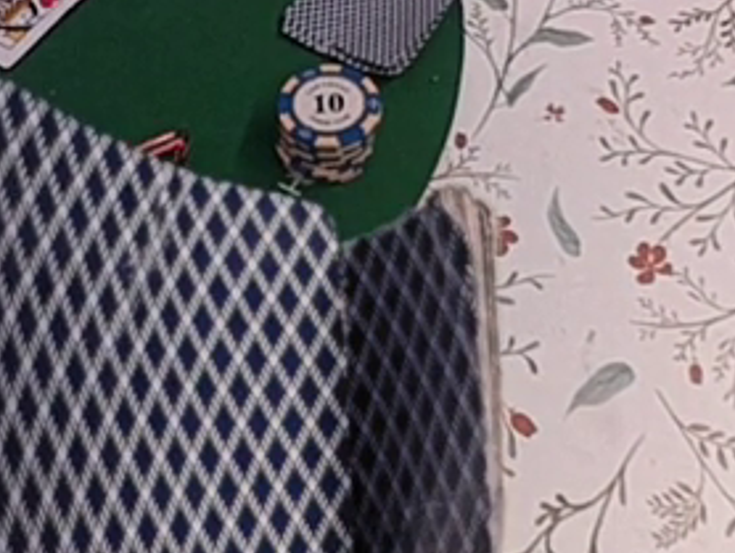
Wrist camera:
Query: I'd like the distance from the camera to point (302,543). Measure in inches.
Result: Approx. 3.2 in
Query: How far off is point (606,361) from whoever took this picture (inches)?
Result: Approx. 12.8 in
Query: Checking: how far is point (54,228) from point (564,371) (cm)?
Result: Approx. 28.1 cm
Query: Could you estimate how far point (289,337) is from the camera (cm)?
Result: Approx. 8.4 cm
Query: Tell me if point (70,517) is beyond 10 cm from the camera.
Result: No
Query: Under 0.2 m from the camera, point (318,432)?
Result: Yes
